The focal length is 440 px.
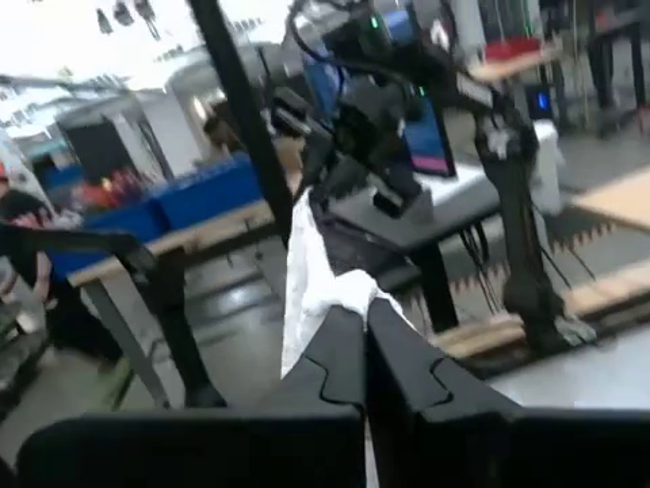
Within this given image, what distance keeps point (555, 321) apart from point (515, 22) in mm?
3991

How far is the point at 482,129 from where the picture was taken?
0.678 metres

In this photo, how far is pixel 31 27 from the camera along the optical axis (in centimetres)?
275.0

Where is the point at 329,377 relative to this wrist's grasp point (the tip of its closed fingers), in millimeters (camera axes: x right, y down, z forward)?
(-8, 1, -43)

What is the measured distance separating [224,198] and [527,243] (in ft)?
3.918

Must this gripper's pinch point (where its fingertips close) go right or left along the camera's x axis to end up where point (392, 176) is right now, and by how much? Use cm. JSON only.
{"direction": "right", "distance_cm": 6.3}

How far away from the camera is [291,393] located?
0.201ft

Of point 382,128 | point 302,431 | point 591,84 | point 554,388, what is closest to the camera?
point 302,431

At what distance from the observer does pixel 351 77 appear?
1.531 feet

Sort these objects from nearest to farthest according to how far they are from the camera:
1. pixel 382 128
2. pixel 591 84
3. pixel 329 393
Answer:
pixel 329 393 → pixel 382 128 → pixel 591 84

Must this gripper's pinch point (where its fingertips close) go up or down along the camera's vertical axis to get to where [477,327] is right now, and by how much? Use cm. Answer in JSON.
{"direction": "down", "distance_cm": 14.4}

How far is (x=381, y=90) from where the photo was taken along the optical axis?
0.448m

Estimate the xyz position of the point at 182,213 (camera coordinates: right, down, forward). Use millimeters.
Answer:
(-552, -117, 1680)

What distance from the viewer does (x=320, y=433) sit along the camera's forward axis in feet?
0.113

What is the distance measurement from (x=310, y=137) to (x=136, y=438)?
1.513ft

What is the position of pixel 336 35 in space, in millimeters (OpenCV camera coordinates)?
(12, -226, 475)

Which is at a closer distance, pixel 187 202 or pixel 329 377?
pixel 329 377

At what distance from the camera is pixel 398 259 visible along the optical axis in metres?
1.037

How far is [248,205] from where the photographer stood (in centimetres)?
167.3

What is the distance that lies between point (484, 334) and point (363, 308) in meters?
0.810

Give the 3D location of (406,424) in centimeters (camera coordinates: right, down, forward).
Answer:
(1.2, 2.7, 6.6)

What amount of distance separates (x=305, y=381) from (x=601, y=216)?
1.393 metres

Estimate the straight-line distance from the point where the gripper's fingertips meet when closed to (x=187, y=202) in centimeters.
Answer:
165.8

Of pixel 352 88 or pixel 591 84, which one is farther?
pixel 591 84

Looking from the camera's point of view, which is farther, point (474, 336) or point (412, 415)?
point (474, 336)

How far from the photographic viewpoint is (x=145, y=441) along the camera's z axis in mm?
35

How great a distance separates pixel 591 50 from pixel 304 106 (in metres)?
4.512
